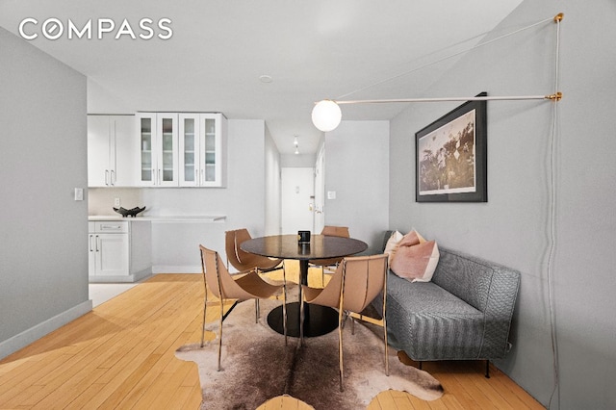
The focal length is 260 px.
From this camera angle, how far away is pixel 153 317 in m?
2.65

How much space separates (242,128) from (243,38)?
2.19 m

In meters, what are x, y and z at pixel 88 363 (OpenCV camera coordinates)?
(-1.58, 1.14, 1.90)

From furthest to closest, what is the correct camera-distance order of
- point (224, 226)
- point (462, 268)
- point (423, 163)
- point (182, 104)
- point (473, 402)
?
point (224, 226)
point (182, 104)
point (423, 163)
point (462, 268)
point (473, 402)

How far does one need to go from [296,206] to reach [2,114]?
5.85m

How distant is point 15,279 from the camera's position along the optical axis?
208 centimetres

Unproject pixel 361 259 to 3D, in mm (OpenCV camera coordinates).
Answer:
(330, 336, 1629)

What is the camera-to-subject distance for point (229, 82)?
112 inches

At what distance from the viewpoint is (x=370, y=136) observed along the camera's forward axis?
4219 mm

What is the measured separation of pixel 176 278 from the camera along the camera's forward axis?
393 cm

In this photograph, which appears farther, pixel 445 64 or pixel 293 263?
pixel 293 263

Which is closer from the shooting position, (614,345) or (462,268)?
(614,345)

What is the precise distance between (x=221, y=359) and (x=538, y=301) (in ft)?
6.88

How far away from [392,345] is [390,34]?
2.44 m

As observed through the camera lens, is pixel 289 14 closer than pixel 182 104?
Yes

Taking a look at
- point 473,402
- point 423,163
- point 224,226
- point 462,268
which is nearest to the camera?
point 473,402

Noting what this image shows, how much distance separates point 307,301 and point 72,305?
2.44 meters

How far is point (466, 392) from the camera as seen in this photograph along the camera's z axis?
1.64 metres

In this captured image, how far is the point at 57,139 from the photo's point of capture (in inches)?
96.4

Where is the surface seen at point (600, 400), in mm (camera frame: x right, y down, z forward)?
(1358, 911, 1228)

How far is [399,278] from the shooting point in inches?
96.7

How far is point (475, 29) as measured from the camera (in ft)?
6.45

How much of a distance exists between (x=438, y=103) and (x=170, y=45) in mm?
2550
